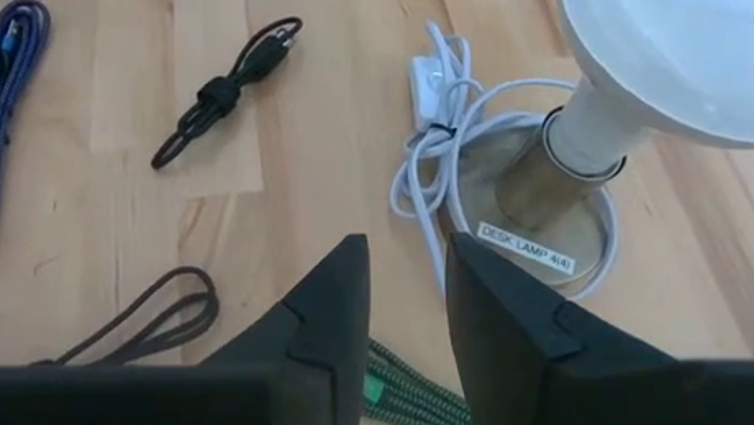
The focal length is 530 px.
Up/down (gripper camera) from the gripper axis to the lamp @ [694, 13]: up
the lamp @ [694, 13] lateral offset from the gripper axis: right 3.4 inches
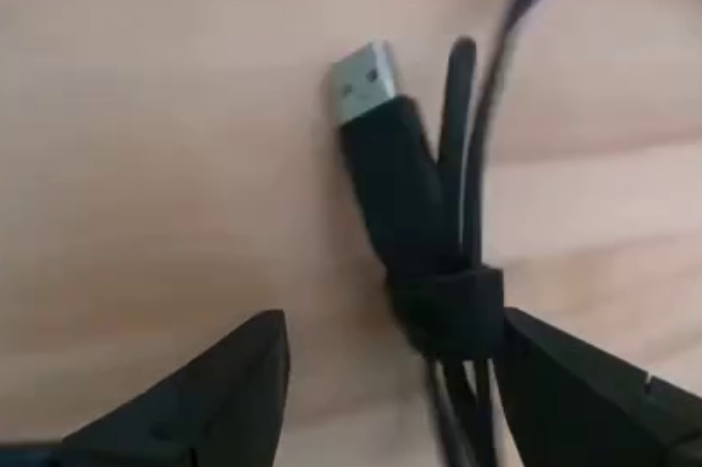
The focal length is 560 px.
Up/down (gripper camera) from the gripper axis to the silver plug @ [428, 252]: up
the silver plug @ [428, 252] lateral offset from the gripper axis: right 0.2 inches
